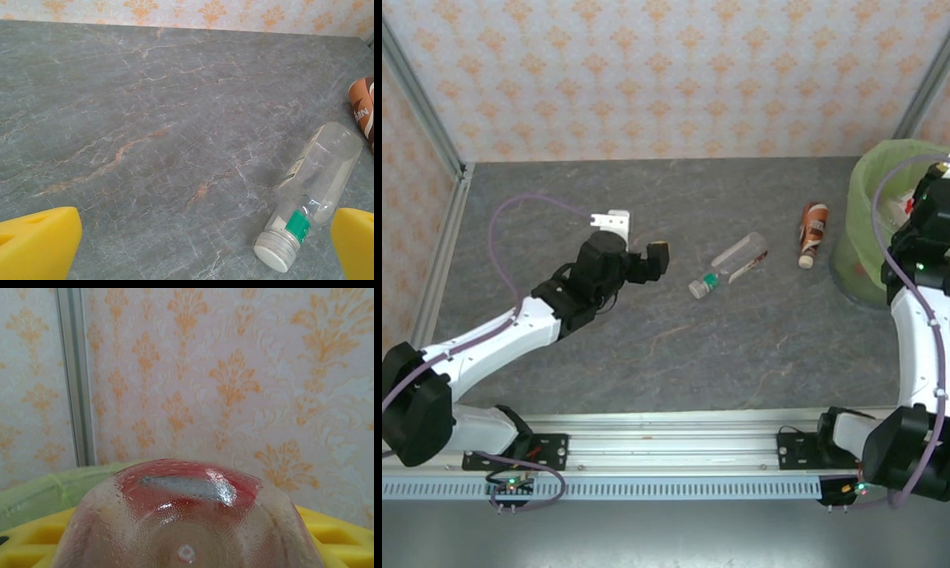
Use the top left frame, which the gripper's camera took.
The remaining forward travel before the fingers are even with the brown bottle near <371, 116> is 32.2 cm.
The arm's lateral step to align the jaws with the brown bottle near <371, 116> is 27.9 cm right.
